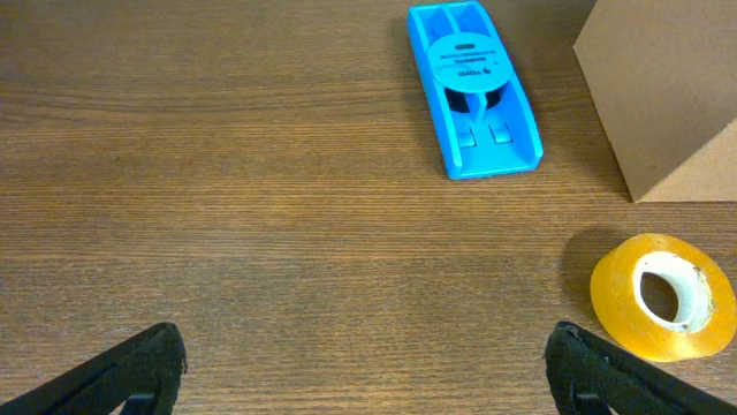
fingertip centering move for the box near <656, 45>:
Right by 0.152 m / up by 0.064 m.
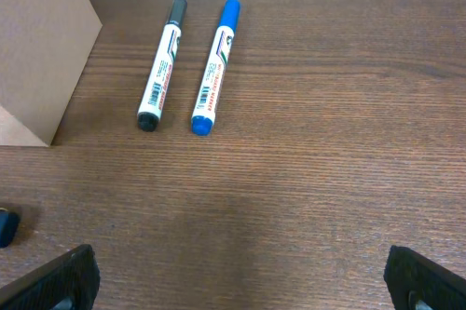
fingertip centering move for the box near <24, 25>:
Left by 0.141 m / up by 0.064 m.
